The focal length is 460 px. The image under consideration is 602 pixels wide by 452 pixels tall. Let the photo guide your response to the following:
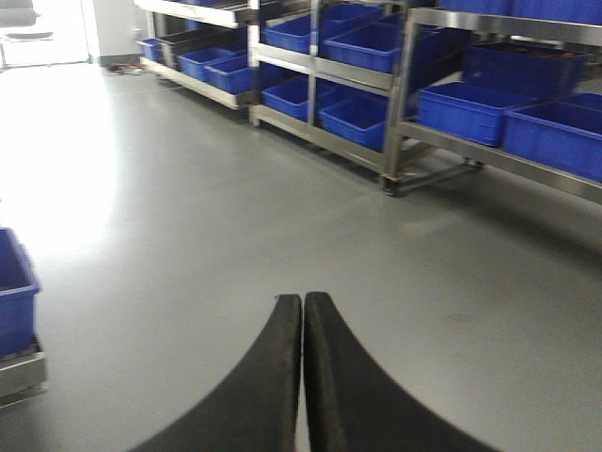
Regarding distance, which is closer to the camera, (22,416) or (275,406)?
(275,406)

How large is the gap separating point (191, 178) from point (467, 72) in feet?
5.103

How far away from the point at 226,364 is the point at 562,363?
994 mm

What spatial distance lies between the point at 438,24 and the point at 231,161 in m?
1.404

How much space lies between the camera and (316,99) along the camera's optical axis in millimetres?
2812

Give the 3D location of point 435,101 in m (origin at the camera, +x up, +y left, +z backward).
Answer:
(0.500, -0.602, -2.110)

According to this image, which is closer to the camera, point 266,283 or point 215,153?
point 266,283

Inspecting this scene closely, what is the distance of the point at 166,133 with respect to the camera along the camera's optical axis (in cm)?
325.0

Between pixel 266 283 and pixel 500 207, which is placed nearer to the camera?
pixel 266 283

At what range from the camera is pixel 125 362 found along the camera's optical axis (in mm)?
1366

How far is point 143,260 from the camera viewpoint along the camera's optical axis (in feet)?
6.089

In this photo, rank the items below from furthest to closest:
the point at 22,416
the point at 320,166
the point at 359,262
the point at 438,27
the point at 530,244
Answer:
the point at 320,166, the point at 438,27, the point at 530,244, the point at 359,262, the point at 22,416

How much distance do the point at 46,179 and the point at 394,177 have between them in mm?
1872

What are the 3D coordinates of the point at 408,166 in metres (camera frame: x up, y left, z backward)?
(0.263, -0.618, -2.688)

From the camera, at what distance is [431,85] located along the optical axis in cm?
233.9

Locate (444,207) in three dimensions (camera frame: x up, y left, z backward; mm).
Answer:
(21, -709, -2317)

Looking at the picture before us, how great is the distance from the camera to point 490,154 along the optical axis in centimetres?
189.9

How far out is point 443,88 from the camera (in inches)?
89.25

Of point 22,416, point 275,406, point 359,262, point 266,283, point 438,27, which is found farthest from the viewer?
point 438,27

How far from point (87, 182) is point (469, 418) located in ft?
7.128

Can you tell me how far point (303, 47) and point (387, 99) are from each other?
1.975 feet

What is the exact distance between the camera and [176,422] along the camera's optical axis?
65mm

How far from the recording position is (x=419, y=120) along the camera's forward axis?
2222mm
